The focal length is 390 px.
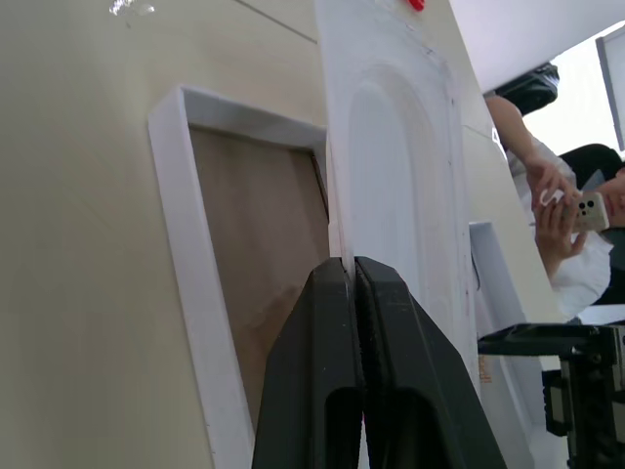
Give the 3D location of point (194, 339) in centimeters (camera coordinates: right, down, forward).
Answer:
(-3.7, 3.3, 12.2)

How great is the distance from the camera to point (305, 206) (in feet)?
0.62

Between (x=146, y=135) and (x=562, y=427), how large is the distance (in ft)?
0.83

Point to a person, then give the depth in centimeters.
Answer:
(558, 215), 81.0 centimeters

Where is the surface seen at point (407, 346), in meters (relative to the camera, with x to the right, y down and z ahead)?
(0.016, 0.018, 0.064)

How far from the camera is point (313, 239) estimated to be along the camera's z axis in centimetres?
18.7

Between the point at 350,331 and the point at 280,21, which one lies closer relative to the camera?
the point at 350,331

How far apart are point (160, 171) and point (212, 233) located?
0.092 feet

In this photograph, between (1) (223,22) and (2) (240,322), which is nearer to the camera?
(2) (240,322)

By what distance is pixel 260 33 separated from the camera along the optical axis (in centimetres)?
20.4

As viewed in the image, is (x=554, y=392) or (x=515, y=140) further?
(x=515, y=140)

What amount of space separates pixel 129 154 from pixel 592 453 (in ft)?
0.84

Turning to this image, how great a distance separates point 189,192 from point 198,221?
0.033ft

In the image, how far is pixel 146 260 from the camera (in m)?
0.12

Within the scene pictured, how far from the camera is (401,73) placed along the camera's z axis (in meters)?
0.17

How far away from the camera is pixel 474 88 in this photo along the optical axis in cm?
60.0

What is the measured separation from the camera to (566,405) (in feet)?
0.68

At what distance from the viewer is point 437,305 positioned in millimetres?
174
